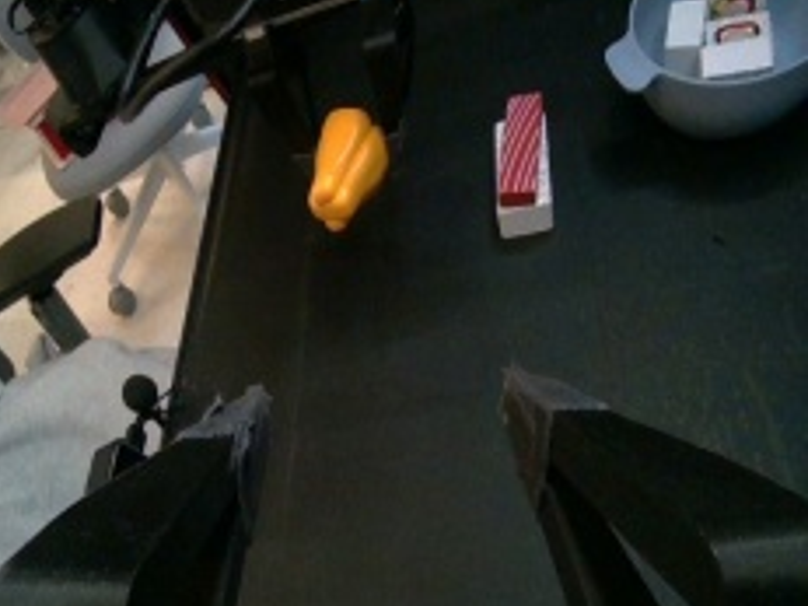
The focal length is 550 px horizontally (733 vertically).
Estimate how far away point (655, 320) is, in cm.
31.2
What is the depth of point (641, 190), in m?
0.353
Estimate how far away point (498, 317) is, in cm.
35.1
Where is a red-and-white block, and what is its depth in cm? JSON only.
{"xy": [519, 141], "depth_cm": 37.2}
